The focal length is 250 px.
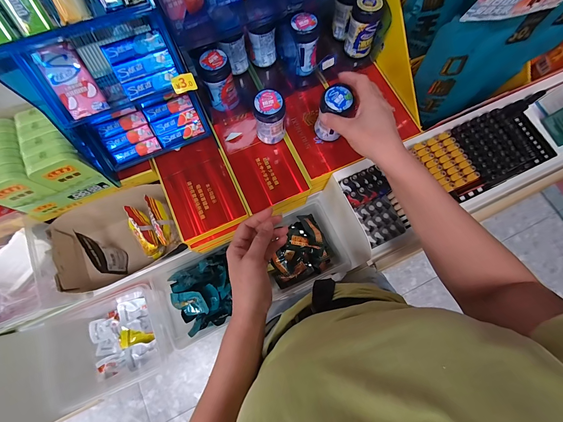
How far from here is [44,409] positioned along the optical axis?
16.58 inches

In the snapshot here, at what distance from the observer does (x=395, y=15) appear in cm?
39.8

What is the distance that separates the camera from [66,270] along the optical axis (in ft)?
1.35

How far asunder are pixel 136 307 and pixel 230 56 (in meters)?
0.54

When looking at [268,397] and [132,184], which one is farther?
[132,184]

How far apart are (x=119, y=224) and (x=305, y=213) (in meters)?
0.40

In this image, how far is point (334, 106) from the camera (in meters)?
0.36

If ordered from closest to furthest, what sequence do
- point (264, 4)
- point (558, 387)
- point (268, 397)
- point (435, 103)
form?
point (558, 387) < point (268, 397) < point (264, 4) < point (435, 103)

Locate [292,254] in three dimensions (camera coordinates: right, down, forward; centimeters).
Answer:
(2.5, 9.9, 57.2)

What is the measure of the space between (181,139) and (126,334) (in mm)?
437

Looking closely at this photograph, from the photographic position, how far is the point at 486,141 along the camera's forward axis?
0.42 metres

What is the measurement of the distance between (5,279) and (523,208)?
2009 millimetres

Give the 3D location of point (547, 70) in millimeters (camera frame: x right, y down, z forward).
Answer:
(540, -285, 514)

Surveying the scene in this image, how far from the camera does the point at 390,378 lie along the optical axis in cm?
18.8

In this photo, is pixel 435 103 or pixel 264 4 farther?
pixel 435 103

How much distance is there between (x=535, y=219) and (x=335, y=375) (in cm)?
177.1

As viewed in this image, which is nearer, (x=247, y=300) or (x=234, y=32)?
(x=247, y=300)

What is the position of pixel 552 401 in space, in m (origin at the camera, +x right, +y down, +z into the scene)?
(0.155, 0.109, 0.145)

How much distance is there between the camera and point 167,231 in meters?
0.41

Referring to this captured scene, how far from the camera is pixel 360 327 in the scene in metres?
0.26

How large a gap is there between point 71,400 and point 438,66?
845mm

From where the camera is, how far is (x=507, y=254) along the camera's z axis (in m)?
0.30

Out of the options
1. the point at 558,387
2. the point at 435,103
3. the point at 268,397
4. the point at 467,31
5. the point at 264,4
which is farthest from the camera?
the point at 435,103
